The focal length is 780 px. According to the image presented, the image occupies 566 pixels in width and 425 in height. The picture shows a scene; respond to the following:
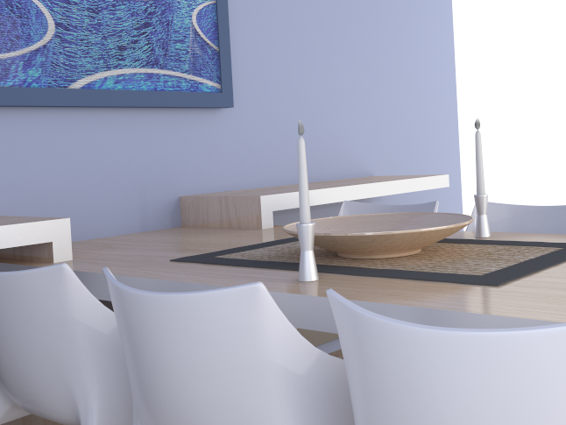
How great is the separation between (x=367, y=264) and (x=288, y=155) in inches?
71.8

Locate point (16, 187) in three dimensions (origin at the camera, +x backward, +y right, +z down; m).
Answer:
(-2.67, -0.89, -0.08)

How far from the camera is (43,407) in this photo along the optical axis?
5.90 ft

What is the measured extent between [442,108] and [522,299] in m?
3.36

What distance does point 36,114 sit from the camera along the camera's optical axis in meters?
2.72

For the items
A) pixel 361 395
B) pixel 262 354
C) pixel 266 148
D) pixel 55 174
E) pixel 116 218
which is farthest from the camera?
pixel 266 148

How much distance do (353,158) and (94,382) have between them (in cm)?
246

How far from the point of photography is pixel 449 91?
4624mm

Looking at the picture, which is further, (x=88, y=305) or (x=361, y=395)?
(x=88, y=305)

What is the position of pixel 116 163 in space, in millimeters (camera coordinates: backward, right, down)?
(-2951, -617, -185)

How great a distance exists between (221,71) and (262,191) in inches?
20.9

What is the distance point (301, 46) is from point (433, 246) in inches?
72.9

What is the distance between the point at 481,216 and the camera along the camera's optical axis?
87.2 inches

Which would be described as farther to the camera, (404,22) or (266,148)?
(404,22)

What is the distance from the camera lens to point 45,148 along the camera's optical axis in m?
2.74

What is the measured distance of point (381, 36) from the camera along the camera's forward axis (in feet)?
13.5

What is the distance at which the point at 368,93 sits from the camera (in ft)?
13.3

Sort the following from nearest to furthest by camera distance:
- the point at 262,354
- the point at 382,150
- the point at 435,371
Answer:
the point at 435,371 → the point at 262,354 → the point at 382,150

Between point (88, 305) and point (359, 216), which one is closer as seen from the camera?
point (88, 305)

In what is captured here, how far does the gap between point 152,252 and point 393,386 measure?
1.43 m

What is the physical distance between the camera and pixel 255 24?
3.45 metres

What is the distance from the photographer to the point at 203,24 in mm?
3147

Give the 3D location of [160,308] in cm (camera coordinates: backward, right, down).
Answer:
(-135, -20, 16)
